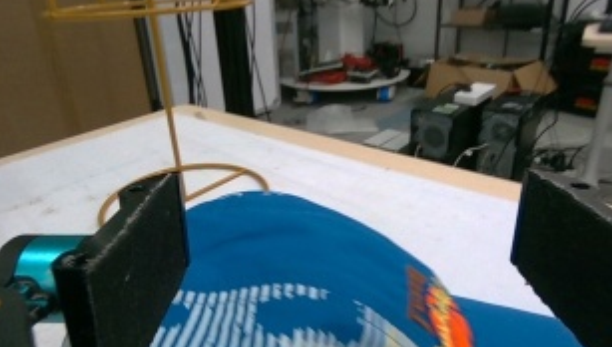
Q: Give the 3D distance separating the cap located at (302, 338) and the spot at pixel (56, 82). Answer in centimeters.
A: 200.5 centimeters.
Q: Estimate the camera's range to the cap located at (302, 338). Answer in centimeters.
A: 13.2 centimeters.
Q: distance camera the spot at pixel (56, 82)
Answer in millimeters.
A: 1795 millimeters.
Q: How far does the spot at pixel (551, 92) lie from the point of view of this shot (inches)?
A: 100.3 inches.
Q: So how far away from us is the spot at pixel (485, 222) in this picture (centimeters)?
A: 36.1 centimeters.
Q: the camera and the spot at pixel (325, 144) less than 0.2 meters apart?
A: No.
